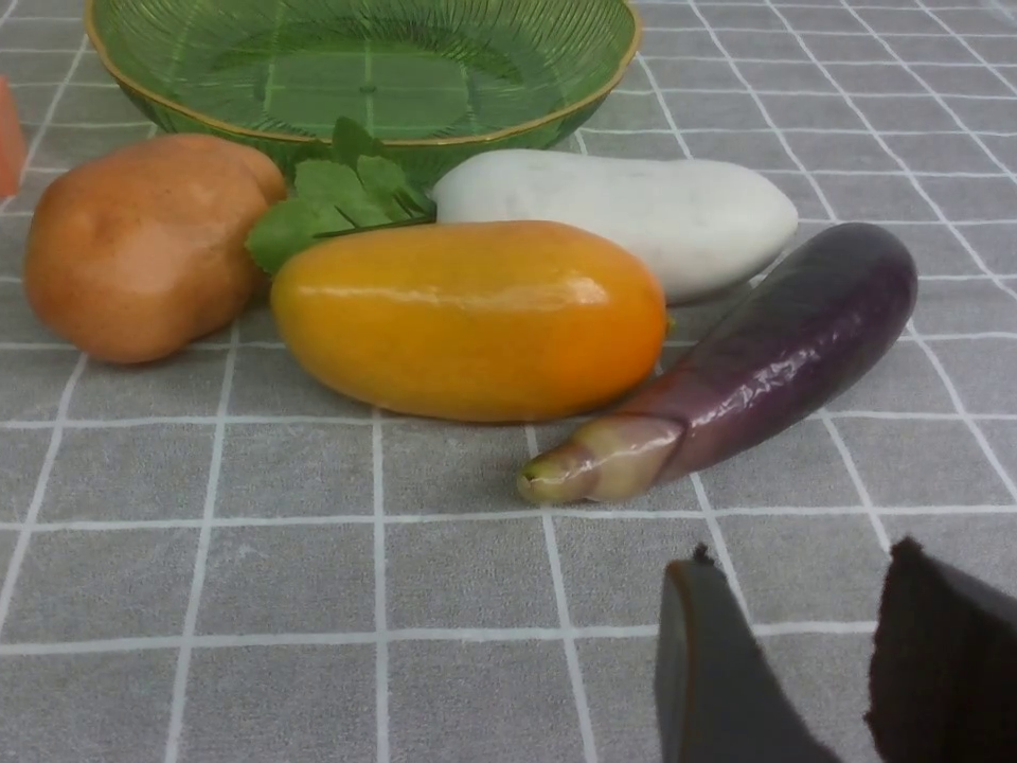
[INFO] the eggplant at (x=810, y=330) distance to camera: 29 cm.
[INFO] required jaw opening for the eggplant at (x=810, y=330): 3 cm.
